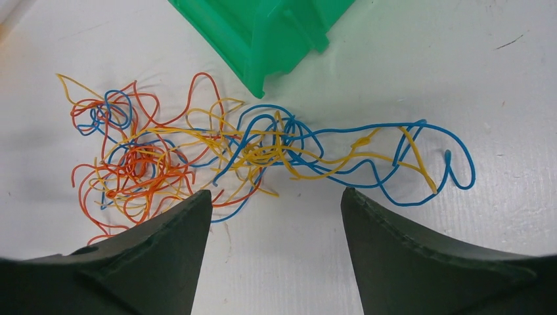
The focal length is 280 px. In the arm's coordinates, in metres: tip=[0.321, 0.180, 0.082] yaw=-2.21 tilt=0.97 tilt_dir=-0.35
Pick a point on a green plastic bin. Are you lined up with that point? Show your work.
Green plastic bin: at (261, 33)
Spot straight below the gripper: (312, 186)
Error right in the picture ≈ -0.005 m
Error up in the picture ≈ 0.086 m
Picture right, in the arm's axes = (cos(yaw), sin(yaw)) = (cos(-2.21), sin(-2.21)) = (-0.597, -0.803)
Picture up, in the arm's axes = (-sin(yaw), cos(yaw)) = (0.803, -0.597)
Move = error right · picture right + error up · picture up = -0.005 · (-0.597, -0.803) + 0.086 · (0.803, -0.597) = (0.072, -0.047) m
Goal = tip + move = (0.321, 0.180) + (0.072, -0.047) = (0.393, 0.133) m
Length of the move = √(0.072² + (-0.047)²) = 0.086 m
Lined up (within 0.02 m)? 0.086 ≥ 0.02, so no
